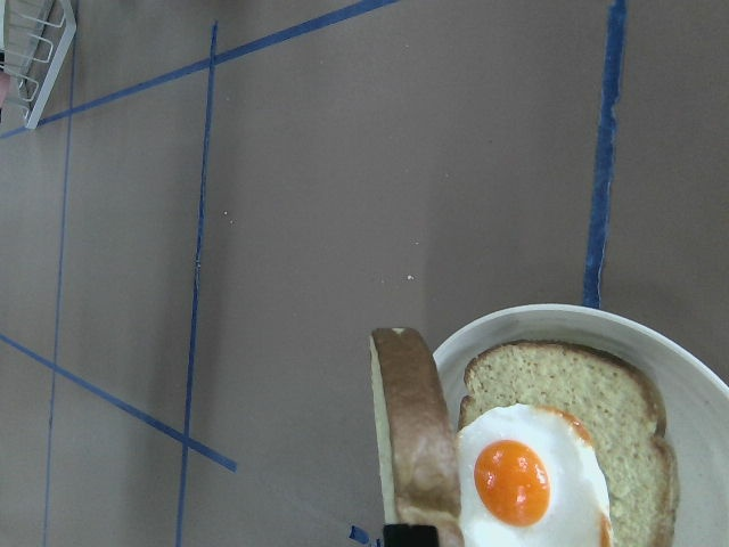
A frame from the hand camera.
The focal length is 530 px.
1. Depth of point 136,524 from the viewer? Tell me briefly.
Maybe 0.625 meters.
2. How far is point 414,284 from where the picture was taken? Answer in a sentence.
It's roughly 0.365 meters from the lens.
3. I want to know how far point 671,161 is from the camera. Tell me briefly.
About 0.262 meters.
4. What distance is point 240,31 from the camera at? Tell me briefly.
Looks like 0.512 meters.
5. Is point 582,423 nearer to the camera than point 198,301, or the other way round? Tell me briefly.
Point 582,423, by the look of it.
